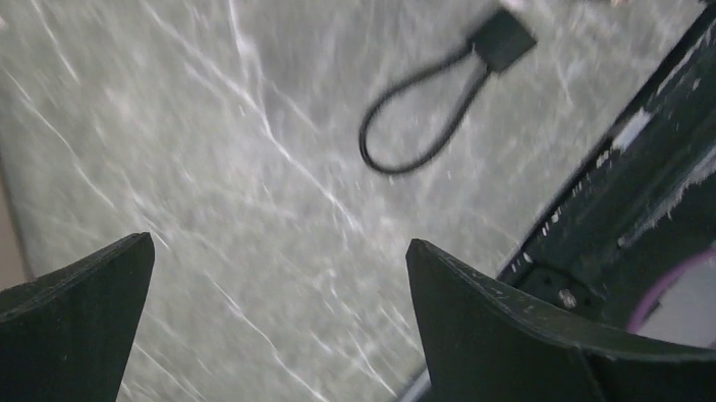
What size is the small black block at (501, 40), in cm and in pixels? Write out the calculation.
True size: about 3.3 cm
Edge pixels: (485, 21), (517, 59)
Size in the image = sqrt((517 - 485)^2 + (59 - 21)^2) = 50 px
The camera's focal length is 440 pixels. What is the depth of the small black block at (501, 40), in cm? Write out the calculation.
Depth = focal length * true size / size in the image = 440 * 3.3 / 50 = 29.0 cm
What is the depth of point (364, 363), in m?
0.406
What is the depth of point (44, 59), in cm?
32.7
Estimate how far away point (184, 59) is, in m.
0.320
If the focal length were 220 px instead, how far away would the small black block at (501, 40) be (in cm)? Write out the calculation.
Depth = focal length * true size / size in the image = 220 * 3.3 / 50 = 14.5 cm
